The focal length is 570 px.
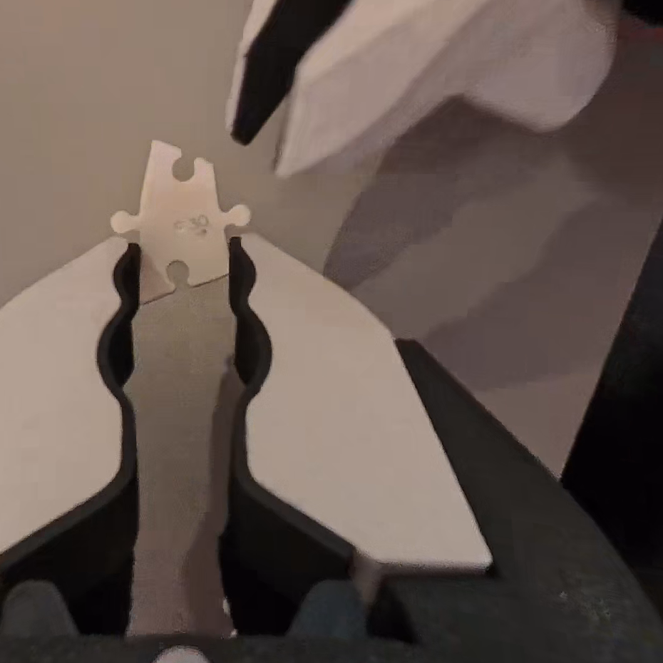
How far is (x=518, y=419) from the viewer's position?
177 millimetres

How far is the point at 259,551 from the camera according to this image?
7.5cm

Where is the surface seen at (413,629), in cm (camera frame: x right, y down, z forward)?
(0.6, 2.9, 6.3)

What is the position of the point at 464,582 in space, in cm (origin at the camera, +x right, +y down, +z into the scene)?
(1.2, 2.6, 6.9)

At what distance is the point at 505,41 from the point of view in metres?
0.098

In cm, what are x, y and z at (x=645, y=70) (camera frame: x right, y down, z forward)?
(9.1, -8.2, 20.0)

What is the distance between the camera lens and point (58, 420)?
7.3 centimetres

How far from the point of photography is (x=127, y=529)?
7.2 centimetres

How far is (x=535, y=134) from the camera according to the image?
7.78 inches

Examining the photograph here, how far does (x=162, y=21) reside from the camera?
21.8cm

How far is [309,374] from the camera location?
90 millimetres

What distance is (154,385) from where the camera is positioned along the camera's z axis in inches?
7.21
